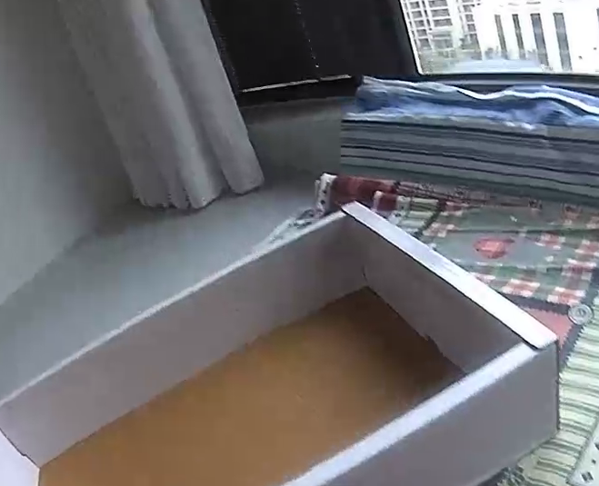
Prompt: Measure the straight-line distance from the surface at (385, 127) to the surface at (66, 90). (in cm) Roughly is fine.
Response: Roughly 74 centimetres in a straight line.

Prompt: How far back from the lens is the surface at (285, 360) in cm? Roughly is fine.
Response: Close to 58 centimetres.

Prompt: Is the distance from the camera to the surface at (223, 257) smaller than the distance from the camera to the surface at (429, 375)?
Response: Nope.

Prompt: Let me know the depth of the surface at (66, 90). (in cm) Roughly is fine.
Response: 114 centimetres or so.

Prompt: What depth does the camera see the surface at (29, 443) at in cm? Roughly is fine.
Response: Approximately 56 centimetres.

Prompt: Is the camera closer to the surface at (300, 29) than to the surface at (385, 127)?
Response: Nope.

